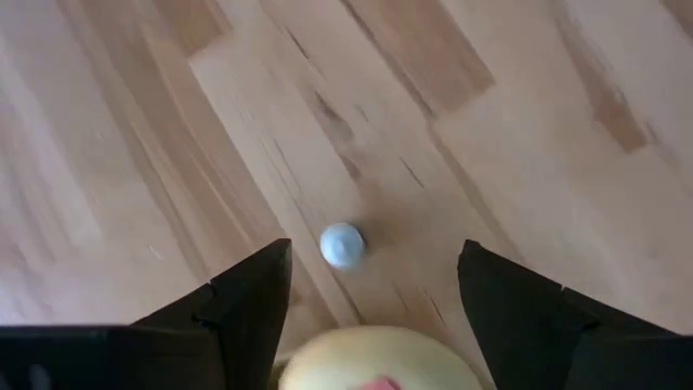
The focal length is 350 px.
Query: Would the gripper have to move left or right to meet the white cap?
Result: Hmm, left.
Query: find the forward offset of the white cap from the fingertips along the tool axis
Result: Approx. 3.4cm.
